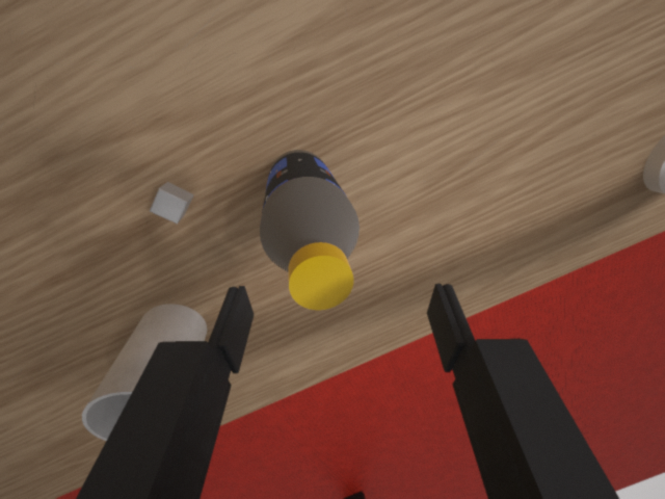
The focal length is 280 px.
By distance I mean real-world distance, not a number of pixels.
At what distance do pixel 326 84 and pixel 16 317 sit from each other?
16.21 inches

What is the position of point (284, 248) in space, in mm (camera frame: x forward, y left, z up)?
(150, 25, 0)

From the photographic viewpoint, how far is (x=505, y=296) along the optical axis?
416 mm

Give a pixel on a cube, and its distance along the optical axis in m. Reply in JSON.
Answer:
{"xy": [171, 202], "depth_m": 0.257}

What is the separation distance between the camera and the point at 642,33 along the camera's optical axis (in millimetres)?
278

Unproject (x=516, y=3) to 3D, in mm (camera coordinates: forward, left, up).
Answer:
(250, -162, 216)

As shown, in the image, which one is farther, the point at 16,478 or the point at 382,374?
the point at 382,374

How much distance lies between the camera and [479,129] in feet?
0.97

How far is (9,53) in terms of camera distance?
0.21 m

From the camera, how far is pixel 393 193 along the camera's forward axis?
0.31 m

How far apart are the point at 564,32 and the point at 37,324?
0.62 metres

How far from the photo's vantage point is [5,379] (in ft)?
1.14

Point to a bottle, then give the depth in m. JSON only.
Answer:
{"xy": [307, 222], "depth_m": 0.148}

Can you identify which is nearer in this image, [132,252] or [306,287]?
[306,287]

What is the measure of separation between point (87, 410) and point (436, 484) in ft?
9.12

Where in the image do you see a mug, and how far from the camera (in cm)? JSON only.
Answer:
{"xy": [135, 360], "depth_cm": 26.2}

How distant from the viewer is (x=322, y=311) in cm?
37.5

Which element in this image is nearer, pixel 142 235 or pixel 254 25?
pixel 254 25

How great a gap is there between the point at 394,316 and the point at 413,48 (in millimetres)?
310

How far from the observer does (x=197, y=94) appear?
0.799 ft
